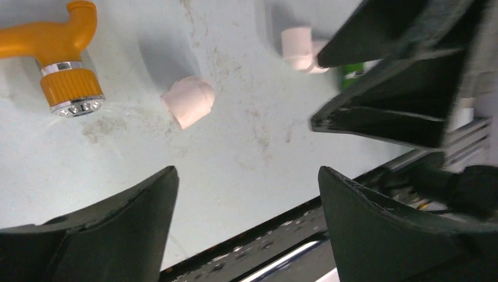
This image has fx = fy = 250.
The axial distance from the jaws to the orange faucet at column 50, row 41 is 9.3 cm.
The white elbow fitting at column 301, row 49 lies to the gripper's right.
